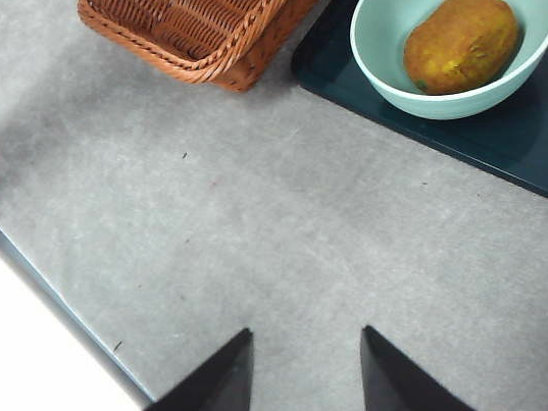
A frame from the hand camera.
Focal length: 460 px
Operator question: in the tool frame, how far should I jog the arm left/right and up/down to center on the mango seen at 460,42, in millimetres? It's 93 mm right and 78 mm up.
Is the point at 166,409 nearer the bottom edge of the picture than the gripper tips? Yes.
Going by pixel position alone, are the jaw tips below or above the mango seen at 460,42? In the shot, the jaw tips are below the mango seen at 460,42.
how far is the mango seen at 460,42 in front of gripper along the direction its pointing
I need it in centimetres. Estimated 19.6 cm.
